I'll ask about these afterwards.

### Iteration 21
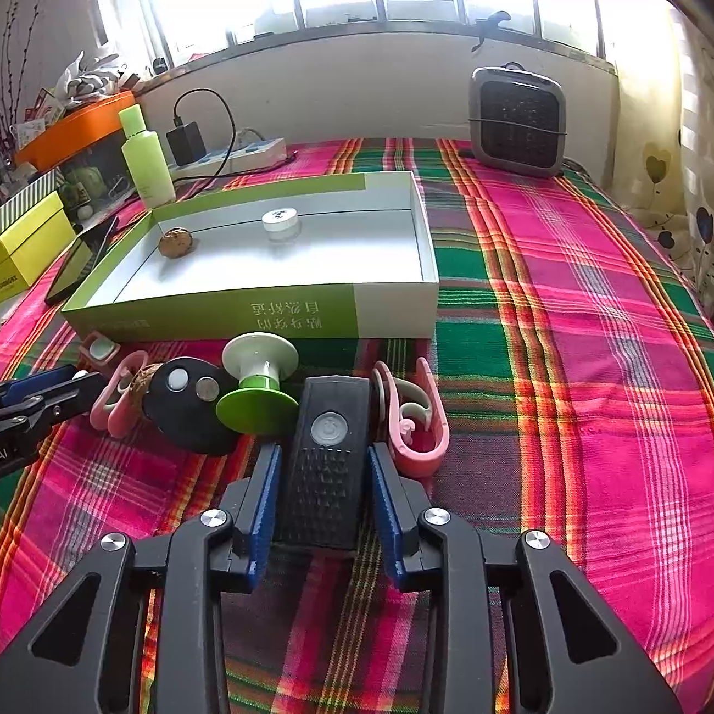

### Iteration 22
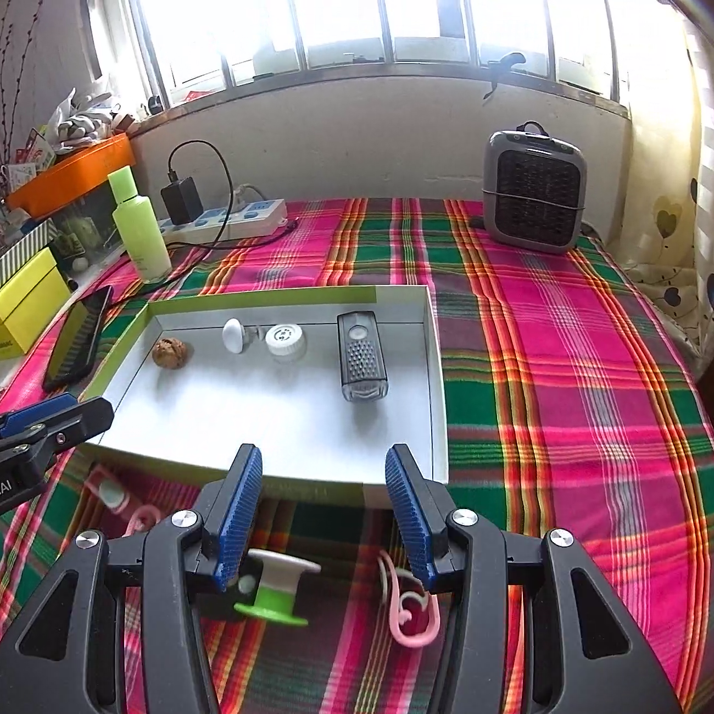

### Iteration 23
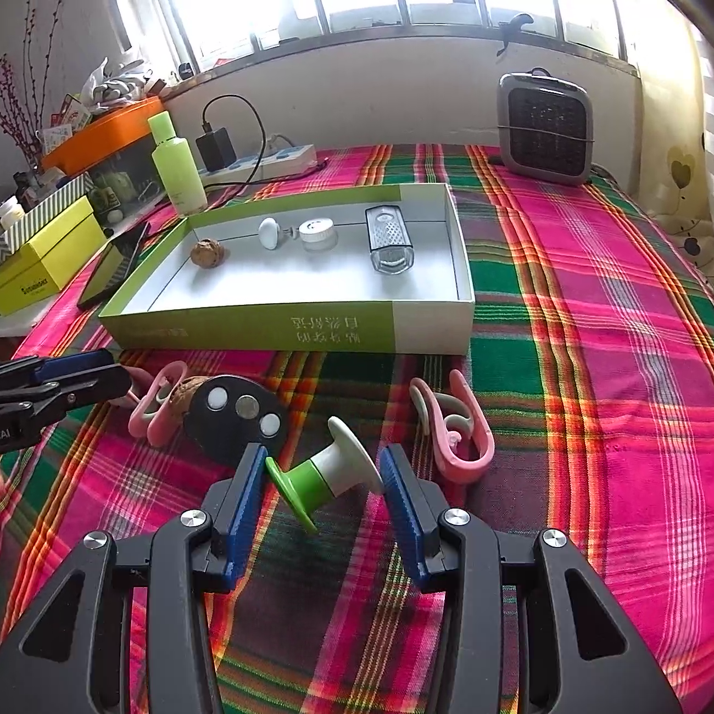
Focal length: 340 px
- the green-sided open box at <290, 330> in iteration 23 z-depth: 17 cm
